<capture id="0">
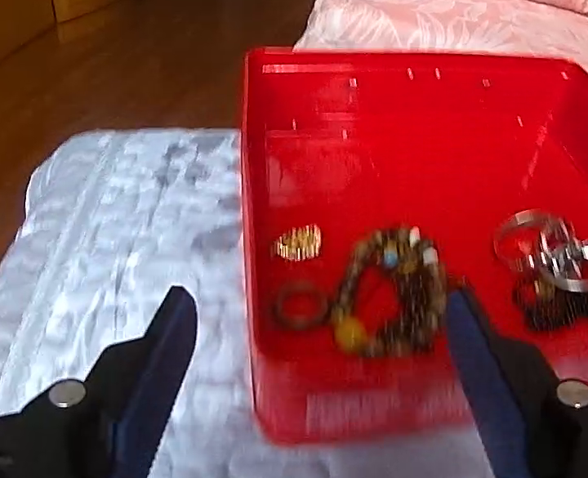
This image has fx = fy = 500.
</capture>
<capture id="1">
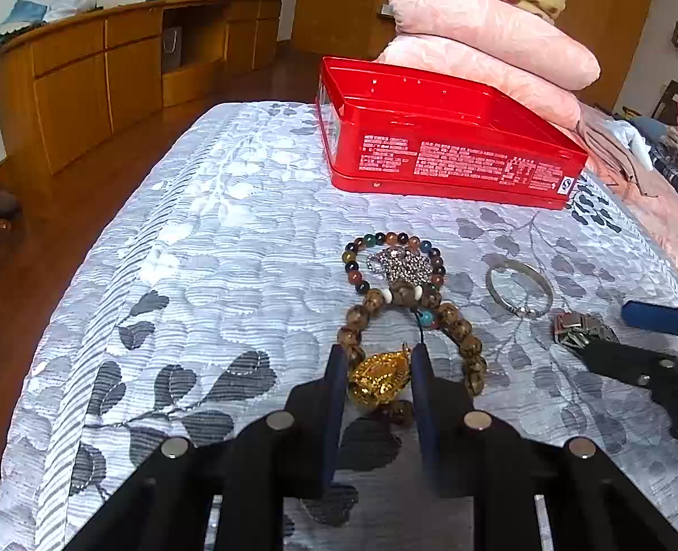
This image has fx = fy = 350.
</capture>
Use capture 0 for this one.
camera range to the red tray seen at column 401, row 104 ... 13.3 inches
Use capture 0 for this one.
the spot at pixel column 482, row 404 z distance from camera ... 3.6 inches
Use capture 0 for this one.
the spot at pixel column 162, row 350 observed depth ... 3.8 inches
